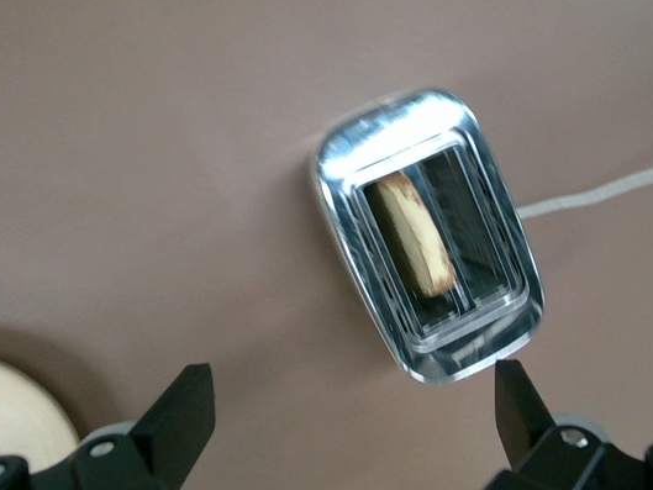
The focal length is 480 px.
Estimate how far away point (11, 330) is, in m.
0.507
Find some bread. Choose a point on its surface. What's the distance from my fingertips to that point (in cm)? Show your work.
Where the fingertips would meet: at (355, 369), depth: about 16.4 cm
Bread: at (410, 231), depth: about 39.4 cm
Forward = object depth - fingertip depth = 39.4 - 16.4 = 23.0 cm
Right of the fingertips: about 3.0 cm
Down from the fingertips: about -3.0 cm
Distance = sqrt(forward^2 + right^2 + down^2) = sqrt(23.0^2 + 3.0^2 + (-3.0)^2) = 23.4 cm
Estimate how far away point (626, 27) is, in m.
0.637
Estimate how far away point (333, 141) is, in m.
0.390
